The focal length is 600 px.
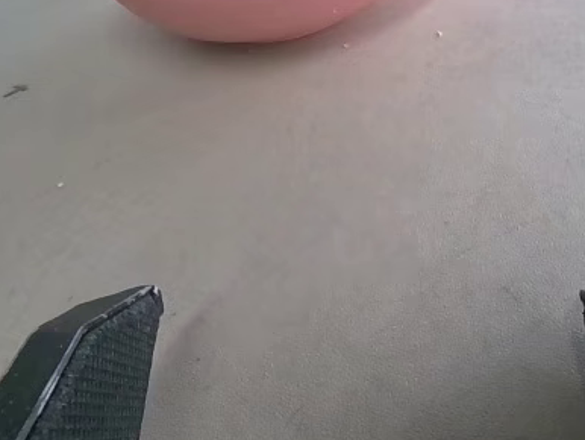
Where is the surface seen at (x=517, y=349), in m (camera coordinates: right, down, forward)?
(0.040, 0.023, 0.103)

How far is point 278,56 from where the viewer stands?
0.645 ft

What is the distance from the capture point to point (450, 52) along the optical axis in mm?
179

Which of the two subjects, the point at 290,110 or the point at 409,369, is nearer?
the point at 409,369

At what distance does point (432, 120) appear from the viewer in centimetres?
15.6

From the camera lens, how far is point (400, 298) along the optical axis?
116 millimetres

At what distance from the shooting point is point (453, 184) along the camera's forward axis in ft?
0.45

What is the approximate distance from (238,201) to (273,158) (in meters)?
0.02

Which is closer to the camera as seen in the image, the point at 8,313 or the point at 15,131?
the point at 8,313

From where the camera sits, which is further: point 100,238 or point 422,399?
point 100,238

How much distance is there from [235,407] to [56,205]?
0.09 metres

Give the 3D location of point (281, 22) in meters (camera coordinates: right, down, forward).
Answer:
(-0.003, -0.057, 0.179)

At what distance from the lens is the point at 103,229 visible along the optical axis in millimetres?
151

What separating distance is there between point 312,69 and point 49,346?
135 mm

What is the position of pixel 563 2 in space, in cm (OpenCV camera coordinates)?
(8.4, -6.7, 18.7)

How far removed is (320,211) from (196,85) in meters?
0.08

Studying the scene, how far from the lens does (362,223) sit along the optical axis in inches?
5.23

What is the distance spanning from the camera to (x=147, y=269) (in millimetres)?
137

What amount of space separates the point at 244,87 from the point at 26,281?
8.6 cm

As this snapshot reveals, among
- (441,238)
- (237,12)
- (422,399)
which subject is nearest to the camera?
(422,399)

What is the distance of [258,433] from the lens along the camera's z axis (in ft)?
0.33

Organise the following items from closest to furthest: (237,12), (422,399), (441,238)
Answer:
1. (422,399)
2. (441,238)
3. (237,12)

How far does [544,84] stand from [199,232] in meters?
0.10
